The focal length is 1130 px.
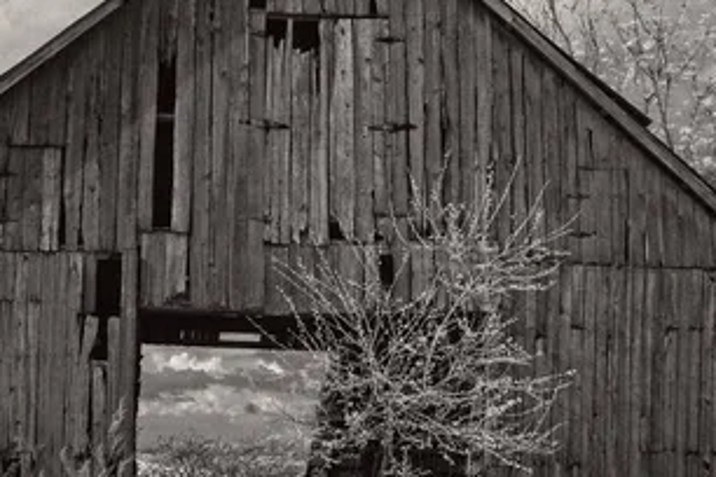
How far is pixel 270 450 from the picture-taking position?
636 inches

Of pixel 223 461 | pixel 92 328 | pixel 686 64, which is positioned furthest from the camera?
pixel 686 64

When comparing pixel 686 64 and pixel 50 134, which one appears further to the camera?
pixel 686 64

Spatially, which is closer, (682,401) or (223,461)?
(682,401)

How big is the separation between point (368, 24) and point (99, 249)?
4184 mm

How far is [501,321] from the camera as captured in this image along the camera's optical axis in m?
13.5

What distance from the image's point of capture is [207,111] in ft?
43.0

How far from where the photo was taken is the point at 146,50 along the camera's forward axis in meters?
13.1

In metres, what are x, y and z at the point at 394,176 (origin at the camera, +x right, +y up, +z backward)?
(0.43, 0.74, -13.37)

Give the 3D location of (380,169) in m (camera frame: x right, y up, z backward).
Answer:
(0.26, 0.82, -13.35)

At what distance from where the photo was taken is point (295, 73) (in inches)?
526

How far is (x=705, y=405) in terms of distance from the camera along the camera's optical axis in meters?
13.8

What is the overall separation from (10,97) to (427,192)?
4974 millimetres

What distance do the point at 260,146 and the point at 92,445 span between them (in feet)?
12.8

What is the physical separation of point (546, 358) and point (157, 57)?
5810 millimetres

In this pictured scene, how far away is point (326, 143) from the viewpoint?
1329 cm

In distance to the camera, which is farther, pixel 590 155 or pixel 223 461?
pixel 223 461

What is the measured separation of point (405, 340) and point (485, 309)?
0.99 m

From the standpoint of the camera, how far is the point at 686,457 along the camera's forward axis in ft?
44.9

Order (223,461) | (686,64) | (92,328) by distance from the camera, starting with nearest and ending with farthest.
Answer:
(92,328) → (223,461) → (686,64)

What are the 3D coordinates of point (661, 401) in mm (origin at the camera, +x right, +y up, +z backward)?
(3604, -1931, -13716)

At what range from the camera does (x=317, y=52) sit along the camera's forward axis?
13491 mm

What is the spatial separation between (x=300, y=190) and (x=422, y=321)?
2.09 metres
